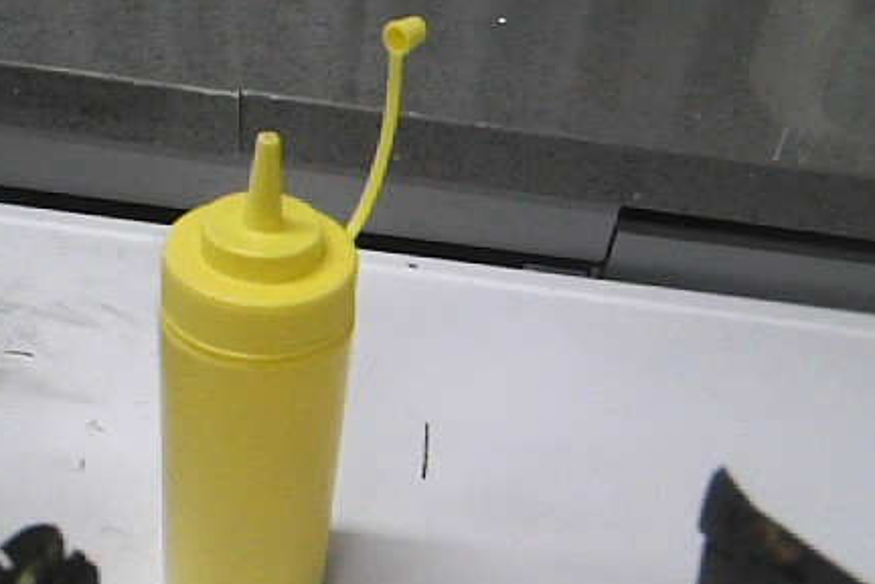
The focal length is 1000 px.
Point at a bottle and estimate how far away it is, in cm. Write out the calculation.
Location: (258, 266)
Endpoints: (163, 301), (350, 336)
Span in pixels = √((350 - 163)² + (336 - 301)²) = 190 px
Actual span ≈ 5.8 cm
Depth = focal length · actual span / span in pixels = 1000 · 5.8 / 190 = 30.5 cm
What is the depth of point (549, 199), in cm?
58.7
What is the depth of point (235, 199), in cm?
30.9
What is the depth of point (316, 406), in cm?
31.6
